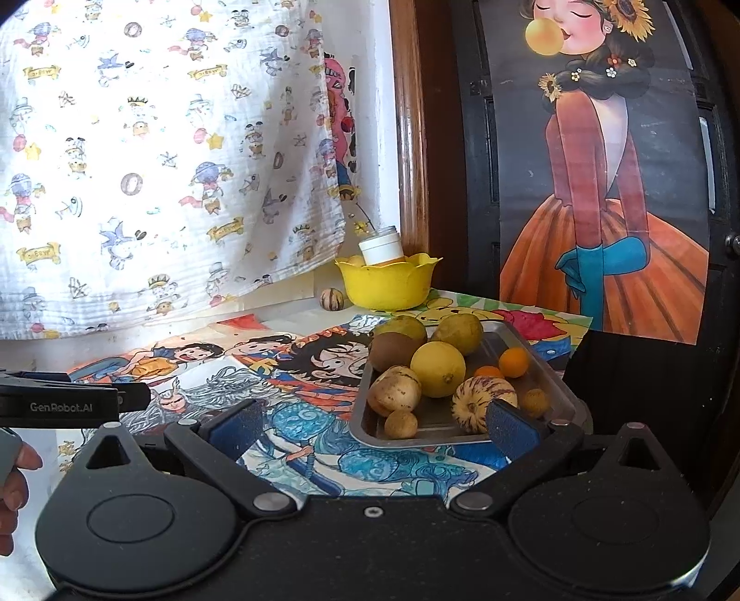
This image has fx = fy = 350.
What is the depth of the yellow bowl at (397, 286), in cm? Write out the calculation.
Physical size ≈ 16.8 cm
Edges: (345, 285), (430, 281)
Size in the image = √((430 - 345)² + (285 - 281)²) = 85 px
Depth = focal length · physical size / size in the image = 350 · 16.8 / 85 = 69.2 cm
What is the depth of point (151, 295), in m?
0.427
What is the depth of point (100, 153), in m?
0.332
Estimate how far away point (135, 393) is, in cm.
18.0
